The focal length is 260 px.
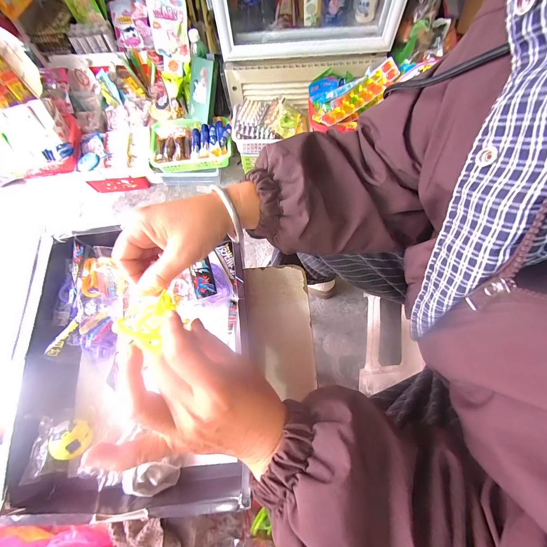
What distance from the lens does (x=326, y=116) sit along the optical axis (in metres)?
0.776

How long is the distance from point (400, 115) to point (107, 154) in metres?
0.949

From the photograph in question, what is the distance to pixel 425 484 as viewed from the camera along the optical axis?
195 mm

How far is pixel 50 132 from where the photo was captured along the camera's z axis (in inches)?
30.58

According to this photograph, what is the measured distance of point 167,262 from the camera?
22.5cm

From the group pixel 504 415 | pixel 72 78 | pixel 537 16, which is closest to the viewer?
pixel 537 16

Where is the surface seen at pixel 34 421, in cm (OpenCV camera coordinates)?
(-28.5, 17.6, 30.4)

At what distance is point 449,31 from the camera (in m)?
0.820

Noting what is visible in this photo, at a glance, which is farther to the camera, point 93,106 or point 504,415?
point 93,106

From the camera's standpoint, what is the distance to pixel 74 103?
2.982 ft

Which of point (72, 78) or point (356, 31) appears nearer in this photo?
point (356, 31)

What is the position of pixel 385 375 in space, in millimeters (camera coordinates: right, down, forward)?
(264, 241, 601)

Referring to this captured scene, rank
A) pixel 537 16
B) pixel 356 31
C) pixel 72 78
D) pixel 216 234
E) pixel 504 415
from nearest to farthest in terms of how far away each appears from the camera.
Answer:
pixel 537 16, pixel 504 415, pixel 216 234, pixel 356 31, pixel 72 78

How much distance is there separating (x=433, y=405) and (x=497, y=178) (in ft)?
0.969

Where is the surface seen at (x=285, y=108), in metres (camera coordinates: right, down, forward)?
(0.041, -0.545, 0.845)

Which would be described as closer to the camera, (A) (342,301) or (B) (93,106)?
(A) (342,301)

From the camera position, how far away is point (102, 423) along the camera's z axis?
338mm

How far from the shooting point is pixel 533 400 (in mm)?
143

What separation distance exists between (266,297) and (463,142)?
28.1cm

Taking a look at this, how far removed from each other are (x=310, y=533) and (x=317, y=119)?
0.907m

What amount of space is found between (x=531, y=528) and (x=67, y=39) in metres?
1.402

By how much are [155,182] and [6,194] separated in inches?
18.70

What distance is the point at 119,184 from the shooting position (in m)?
0.913
